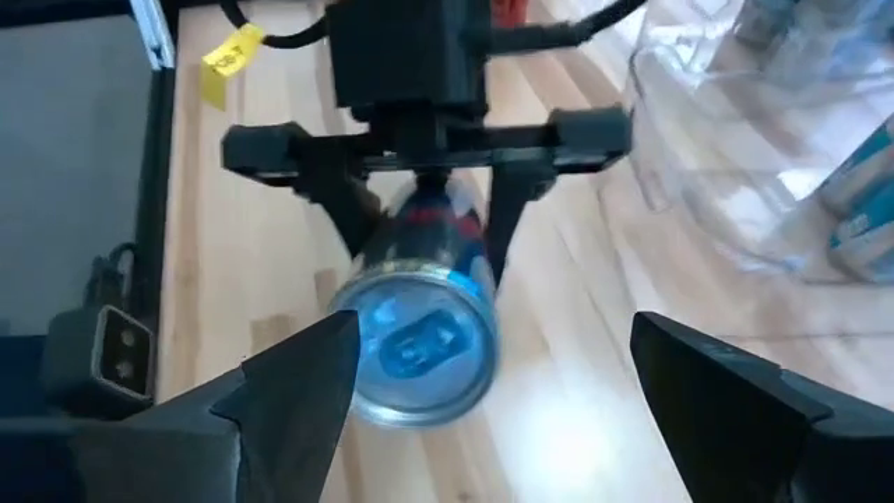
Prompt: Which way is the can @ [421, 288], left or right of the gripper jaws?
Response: left

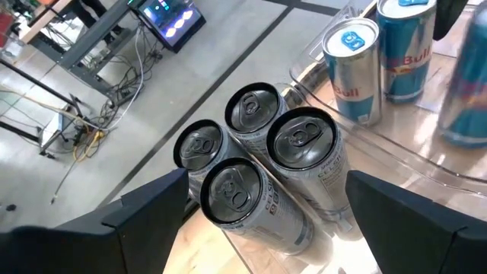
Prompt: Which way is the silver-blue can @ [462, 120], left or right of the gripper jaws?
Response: right

